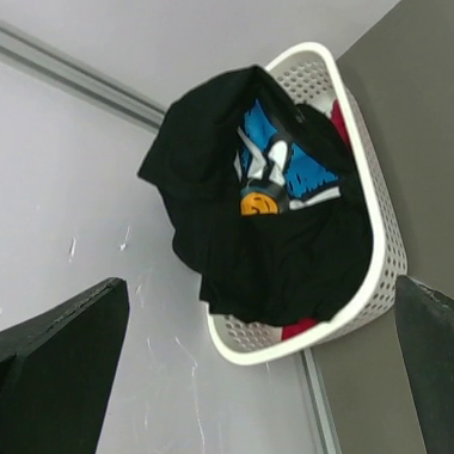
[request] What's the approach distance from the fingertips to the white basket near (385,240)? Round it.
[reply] 16cm
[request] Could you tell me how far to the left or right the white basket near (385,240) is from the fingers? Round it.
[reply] 11cm right
